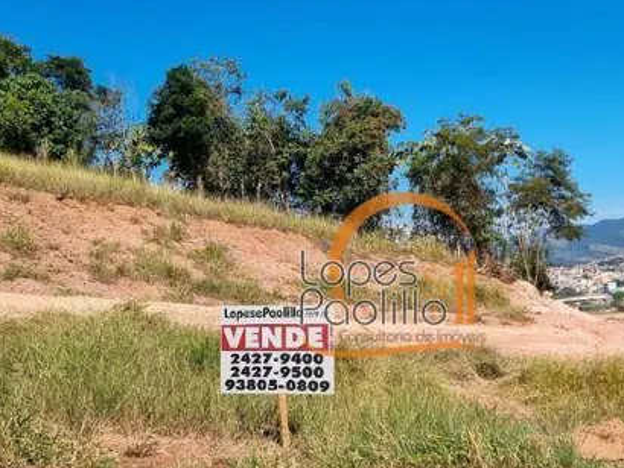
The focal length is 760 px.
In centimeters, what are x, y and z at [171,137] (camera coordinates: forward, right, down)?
(3270, -593, -410)

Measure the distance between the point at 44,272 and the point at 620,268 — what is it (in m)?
58.4

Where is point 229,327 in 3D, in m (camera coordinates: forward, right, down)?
(5.48, -0.59, 0.67)

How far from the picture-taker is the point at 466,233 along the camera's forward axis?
2488 centimetres

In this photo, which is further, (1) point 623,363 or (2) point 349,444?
(1) point 623,363

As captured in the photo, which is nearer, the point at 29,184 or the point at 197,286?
the point at 197,286

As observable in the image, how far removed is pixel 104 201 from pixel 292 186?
1348cm

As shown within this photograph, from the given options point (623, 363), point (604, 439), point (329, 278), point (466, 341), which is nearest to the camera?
point (604, 439)

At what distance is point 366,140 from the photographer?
29.5 m

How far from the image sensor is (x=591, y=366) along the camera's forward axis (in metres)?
8.17

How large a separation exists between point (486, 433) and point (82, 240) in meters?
14.4

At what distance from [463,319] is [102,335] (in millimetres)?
9791

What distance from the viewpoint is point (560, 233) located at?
26.4 metres

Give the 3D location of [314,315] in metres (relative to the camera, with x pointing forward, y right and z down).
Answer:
(5.63, 0.02, 0.60)

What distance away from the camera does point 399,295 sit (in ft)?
58.1

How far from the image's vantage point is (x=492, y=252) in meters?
25.6

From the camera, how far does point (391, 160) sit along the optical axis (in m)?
29.1

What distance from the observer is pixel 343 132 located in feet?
98.6

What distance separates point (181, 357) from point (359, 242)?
15216 millimetres

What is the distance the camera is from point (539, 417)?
647 cm

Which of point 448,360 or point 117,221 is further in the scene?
point 117,221

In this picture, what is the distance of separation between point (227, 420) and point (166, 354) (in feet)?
5.05

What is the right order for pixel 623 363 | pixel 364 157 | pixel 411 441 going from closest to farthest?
1. pixel 411 441
2. pixel 623 363
3. pixel 364 157
